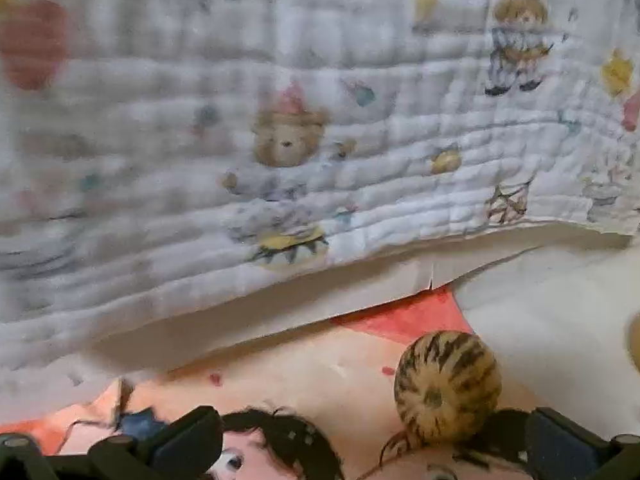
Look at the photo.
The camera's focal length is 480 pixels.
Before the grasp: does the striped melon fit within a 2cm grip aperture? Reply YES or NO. NO
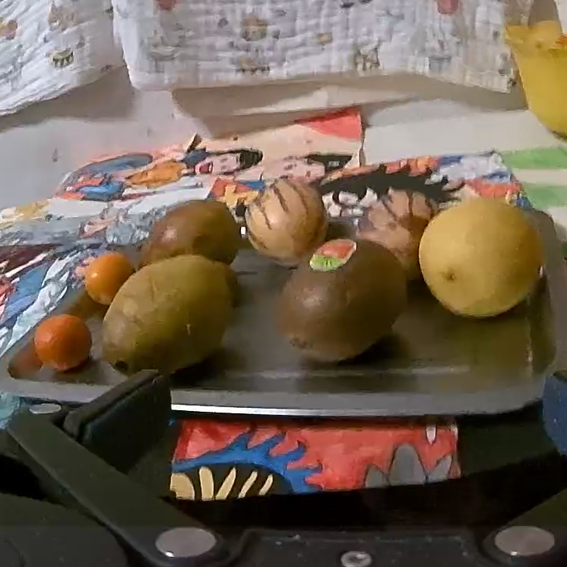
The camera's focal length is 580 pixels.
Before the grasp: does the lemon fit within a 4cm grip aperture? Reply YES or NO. NO
